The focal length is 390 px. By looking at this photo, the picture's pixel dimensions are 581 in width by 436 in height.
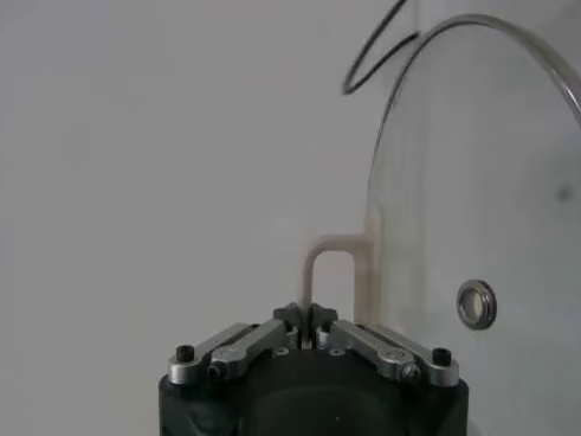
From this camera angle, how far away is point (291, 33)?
53.0 cm

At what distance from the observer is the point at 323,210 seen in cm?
54.4

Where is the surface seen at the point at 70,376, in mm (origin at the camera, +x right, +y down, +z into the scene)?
(-319, 228, 551)

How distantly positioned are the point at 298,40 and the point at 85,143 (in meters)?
0.326

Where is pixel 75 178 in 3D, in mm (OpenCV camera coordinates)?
(-301, -55, 533)

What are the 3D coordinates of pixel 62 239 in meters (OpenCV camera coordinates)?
(-0.322, 0.031, 0.538)

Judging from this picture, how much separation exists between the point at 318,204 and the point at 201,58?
0.255 m

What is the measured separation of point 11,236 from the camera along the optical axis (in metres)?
0.538

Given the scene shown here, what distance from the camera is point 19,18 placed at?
514 millimetres

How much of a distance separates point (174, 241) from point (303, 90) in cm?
27.4

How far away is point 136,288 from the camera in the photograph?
0.545 meters

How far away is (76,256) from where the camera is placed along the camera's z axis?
1.771 feet

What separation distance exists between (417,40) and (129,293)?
0.529 metres

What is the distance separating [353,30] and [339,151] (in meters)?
0.165

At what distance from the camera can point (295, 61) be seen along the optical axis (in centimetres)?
53.2

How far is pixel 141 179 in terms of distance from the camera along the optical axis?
53.6 centimetres

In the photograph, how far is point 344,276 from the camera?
0.554m

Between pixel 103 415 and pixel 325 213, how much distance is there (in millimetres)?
435
